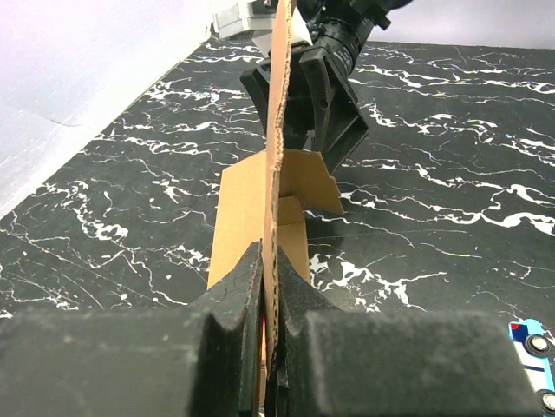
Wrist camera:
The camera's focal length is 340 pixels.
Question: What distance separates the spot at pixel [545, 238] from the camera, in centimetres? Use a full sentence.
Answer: The distance between the lens and the spot at pixel [545, 238] is 32.0 centimeters.

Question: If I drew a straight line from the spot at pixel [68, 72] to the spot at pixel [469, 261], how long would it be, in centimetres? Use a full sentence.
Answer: The spot at pixel [68, 72] and the spot at pixel [469, 261] sit about 61.0 centimeters from each other.

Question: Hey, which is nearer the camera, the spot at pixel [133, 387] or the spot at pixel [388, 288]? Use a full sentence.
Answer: Looking at the spot at pixel [133, 387] and the spot at pixel [388, 288], what sits nearer the lens is the spot at pixel [133, 387].

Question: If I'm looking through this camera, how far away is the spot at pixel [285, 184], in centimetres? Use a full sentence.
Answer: The camera depth at the spot at pixel [285, 184] is 33.5 centimeters.

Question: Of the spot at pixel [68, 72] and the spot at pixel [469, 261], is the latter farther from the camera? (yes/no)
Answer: No

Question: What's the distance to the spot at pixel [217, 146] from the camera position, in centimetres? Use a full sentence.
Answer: The range from the camera to the spot at pixel [217, 146] is 49.2 centimeters.

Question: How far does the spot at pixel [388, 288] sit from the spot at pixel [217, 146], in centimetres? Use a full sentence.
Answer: The real-world distance between the spot at pixel [217, 146] and the spot at pixel [388, 288] is approximately 30.7 centimeters.

